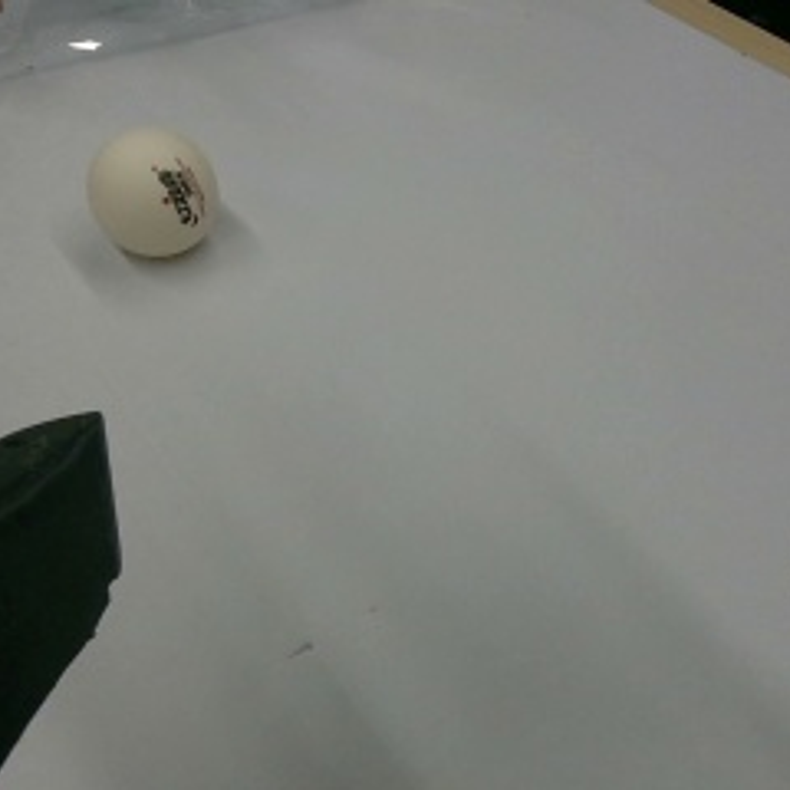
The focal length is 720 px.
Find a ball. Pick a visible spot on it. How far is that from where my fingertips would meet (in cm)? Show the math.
Where the fingertips would meet: pixel (456, 448), depth ≈ 11.2 cm
Ball: pixel (153, 192), depth ≈ 21.0 cm
Forward = object depth - fingertip depth = 21.0 - 11.2 = 9.8 cm
Right of the fingertips ≈ -8.1 cm
Down from the fingertips ≈ -6.8 cm
Total distance = √(forward² + right² + down²) = √(9.8² + (-8.1)² + (-6.8)²) = 14.4 cm
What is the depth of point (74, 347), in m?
0.208
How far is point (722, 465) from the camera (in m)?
0.209
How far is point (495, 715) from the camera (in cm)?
15.8
